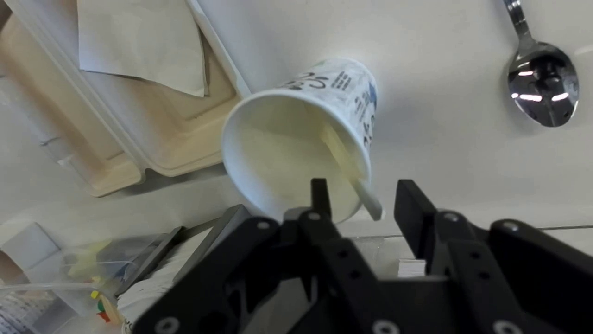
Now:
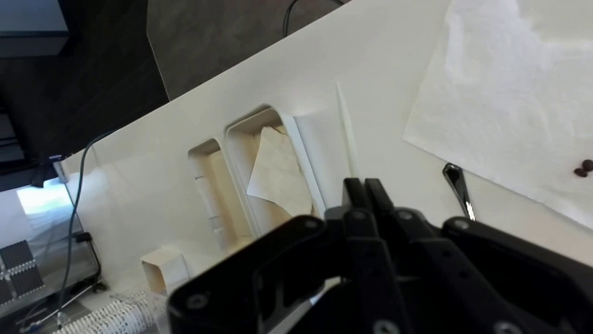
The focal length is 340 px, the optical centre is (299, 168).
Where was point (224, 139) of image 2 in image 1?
out of view
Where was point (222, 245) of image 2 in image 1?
[81, 180]
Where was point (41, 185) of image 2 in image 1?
out of view
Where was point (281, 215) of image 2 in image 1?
[158, 96]
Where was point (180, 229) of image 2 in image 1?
[15, 186]
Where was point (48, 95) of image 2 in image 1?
out of view
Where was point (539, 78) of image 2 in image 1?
out of view
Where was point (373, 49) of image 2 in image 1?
out of view
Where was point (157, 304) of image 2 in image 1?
[27, 299]
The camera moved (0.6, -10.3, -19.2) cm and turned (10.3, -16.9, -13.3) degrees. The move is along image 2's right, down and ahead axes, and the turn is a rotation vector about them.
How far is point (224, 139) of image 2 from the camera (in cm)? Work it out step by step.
In image 1: out of view, so can't triangulate
Estimated depth ≈ 55.5 cm
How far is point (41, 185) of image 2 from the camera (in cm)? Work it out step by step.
In image 1: out of view, so can't triangulate
Estimated depth ≈ 145.3 cm
